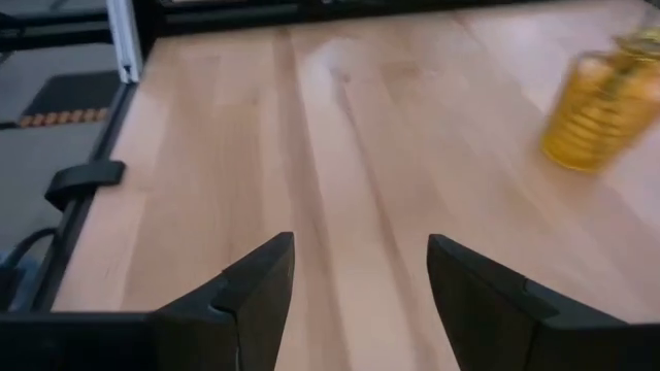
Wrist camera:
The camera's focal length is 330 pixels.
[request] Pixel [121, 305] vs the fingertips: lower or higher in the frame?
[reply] lower
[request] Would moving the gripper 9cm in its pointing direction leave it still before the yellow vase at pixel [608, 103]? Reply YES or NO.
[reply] YES
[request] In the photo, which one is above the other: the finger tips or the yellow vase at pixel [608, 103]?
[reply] the yellow vase at pixel [608, 103]
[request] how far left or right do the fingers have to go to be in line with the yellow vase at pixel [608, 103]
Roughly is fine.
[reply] 19cm to the right
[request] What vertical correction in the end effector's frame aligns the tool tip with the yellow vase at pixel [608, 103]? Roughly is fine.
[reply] 3cm up
